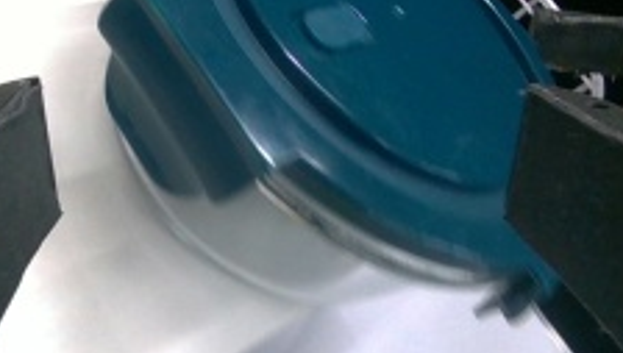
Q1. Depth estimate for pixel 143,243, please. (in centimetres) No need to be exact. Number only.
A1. 17

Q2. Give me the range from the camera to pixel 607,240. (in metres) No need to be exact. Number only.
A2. 0.09

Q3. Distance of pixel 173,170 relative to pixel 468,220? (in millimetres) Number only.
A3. 67

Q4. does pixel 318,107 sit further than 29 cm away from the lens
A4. no

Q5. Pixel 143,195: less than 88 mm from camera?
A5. no

